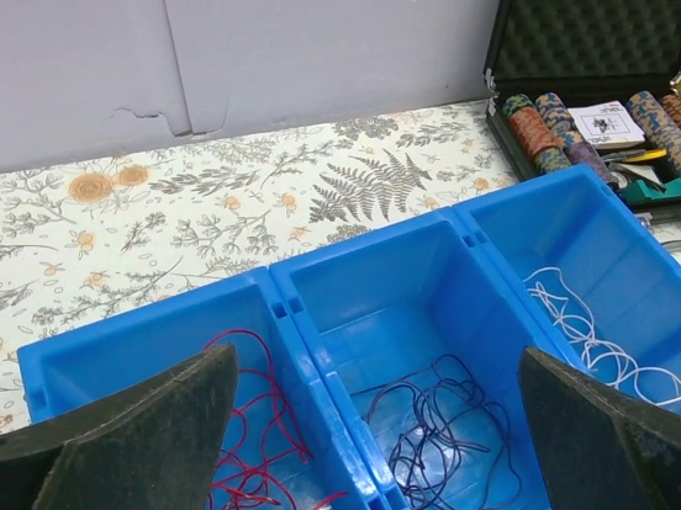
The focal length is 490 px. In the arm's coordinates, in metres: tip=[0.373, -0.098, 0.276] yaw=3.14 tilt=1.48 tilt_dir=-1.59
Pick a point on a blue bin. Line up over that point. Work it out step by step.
Blue bin: pixel (75, 368)
Where the gripper would land: (335, 490)
Gap right in the image ≈ -0.165 m
Gap up in the image ≈ 0.061 m
Image right, in the arm's axes = (cos(yaw), sin(yaw)) = (cos(3.14), sin(3.14)) = (-1.000, 0.002)
Image up, in the arm's axes = (-sin(yaw), cos(yaw)) = (-0.002, -1.000)
Move = gap right · image right + gap up · image up = -0.165 · (-1.000, 0.002) + 0.061 · (-0.002, -1.000) = (0.165, -0.061) m
New position = tip + move = (0.373, -0.098) + (0.165, -0.061) = (0.538, -0.159) m
Distance to move = √(0.165² + (-0.061)²) = 0.176 m
Lined up before the move (within 0.02 m)? 0.176 ≥ 0.02, so no
